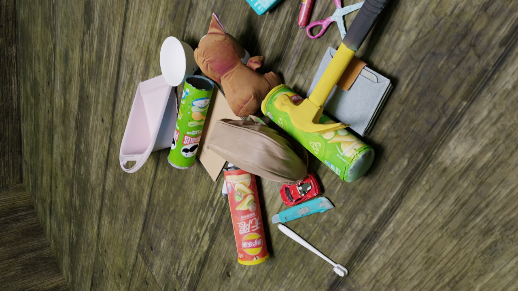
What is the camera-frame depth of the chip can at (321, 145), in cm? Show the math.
Opposite edges: (265, 96), (368, 170)
Real span across the line of sight ≈ 22.1 cm
Apparent span = √((368 - 265)² + (170 - 96)²) = 127 px
Focal length ≈ 370 px
Depth = focal length × real span / apparent span = 370 × 22.1 / 127 = 64.4 cm
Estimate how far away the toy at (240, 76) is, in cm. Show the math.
Opposite edges: (199, 42), (263, 99)
Real span across the line of sight ≈ 17.4 cm
Apparent span = √((263 - 199)² + (99 - 42)²) = 86 px
Depth = focal length × real span / apparent span = 370 × 17.4 / 86 = 74.9 cm
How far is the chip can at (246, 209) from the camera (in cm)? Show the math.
Opposite edges: (238, 167), (253, 265)
Real span across the line of sight ≈ 22.1 cm
Apparent span = √((253 - 238)² + (265 - 167)²) = 99 px
Depth = focal length × real span / apparent span = 370 × 22.1 / 99 = 82.6 cm
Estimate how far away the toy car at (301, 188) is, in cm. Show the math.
Opposite edges: (281, 199), (318, 182)
Real span across the line of sight ≈ 8.0 cm
Apparent span = √((318 - 281)² + (199 - 182)²) = 41 px
Depth = focal length × real span / apparent span = 370 × 8.0 / 41 = 72.2 cm
